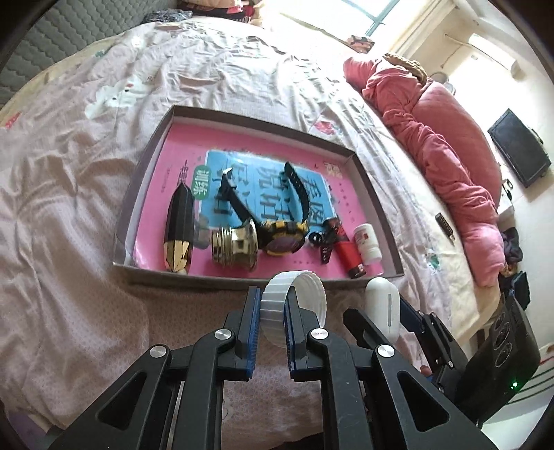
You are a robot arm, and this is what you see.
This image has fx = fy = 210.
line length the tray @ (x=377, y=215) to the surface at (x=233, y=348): 27.9 centimetres
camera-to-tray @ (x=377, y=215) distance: 28.3 centimetres
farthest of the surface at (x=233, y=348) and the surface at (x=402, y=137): The surface at (x=402, y=137)
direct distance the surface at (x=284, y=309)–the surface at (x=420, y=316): 15.0 centimetres
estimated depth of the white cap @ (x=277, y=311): 10.0 centimetres
